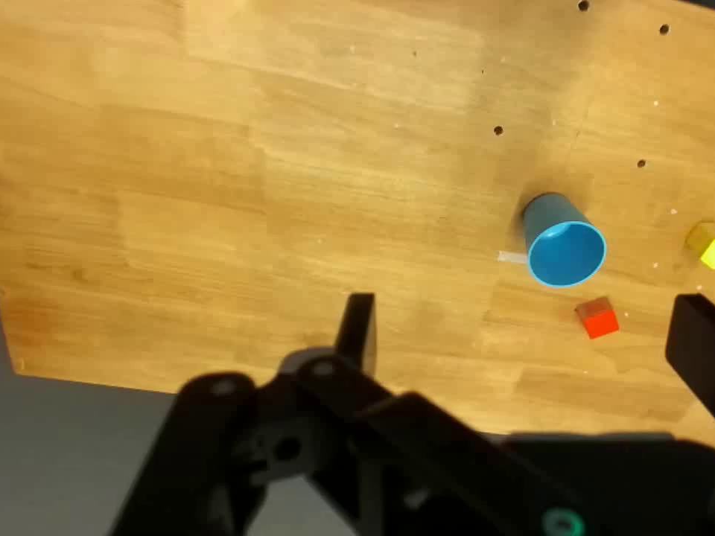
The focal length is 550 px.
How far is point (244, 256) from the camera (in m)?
0.647
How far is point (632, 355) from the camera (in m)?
0.746
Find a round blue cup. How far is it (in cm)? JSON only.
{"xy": [563, 241], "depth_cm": 62.2}
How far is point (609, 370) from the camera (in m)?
0.761
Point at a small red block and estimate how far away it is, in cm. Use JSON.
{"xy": [598, 318], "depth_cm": 68.0}
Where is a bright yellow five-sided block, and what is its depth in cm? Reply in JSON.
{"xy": [712, 244], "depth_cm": 61.1}
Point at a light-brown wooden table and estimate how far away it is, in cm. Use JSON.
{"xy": [174, 223], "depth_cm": 62.4}
